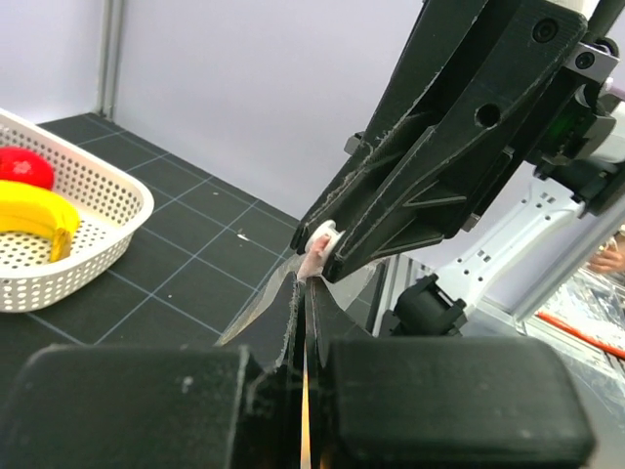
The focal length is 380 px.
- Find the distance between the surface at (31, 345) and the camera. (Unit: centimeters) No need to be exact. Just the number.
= 39
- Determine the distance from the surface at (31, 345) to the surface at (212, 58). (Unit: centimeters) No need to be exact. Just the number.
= 59
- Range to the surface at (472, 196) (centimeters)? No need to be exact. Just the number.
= 17
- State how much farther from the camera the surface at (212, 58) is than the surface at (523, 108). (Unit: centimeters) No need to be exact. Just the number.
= 61
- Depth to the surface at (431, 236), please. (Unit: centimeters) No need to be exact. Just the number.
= 18
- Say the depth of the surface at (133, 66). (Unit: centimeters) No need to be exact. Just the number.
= 81
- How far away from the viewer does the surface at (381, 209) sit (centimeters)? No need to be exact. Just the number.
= 13
